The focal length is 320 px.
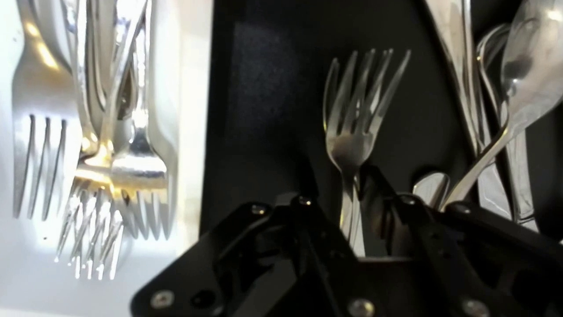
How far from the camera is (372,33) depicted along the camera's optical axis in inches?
5.67

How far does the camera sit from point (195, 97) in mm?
142

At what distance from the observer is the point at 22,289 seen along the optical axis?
14.9 centimetres

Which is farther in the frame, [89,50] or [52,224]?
[52,224]

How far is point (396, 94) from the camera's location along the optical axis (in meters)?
0.158

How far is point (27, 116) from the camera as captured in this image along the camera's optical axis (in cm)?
13.4

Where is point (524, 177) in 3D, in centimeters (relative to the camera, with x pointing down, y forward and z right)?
(1.0, 18.1, 13.5)

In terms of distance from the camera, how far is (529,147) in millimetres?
180

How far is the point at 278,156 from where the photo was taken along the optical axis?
0.166m

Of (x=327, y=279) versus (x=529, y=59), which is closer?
(x=327, y=279)

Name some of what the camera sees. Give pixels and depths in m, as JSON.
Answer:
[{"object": "black table", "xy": [264, 101], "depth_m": 0.152}, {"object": "spoon", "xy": [534, 83], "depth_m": 0.145}, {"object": "white tray", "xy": [191, 132], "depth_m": 0.145}, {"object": "fork", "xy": [349, 149], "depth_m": 0.159}]

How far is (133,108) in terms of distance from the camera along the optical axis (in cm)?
13.7

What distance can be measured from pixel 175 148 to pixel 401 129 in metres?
0.112

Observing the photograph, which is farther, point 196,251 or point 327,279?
point 196,251

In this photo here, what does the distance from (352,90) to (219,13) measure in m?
0.068

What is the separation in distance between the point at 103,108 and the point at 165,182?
0.041 m

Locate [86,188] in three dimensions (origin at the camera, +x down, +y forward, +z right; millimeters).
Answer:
(14, 149, -91)
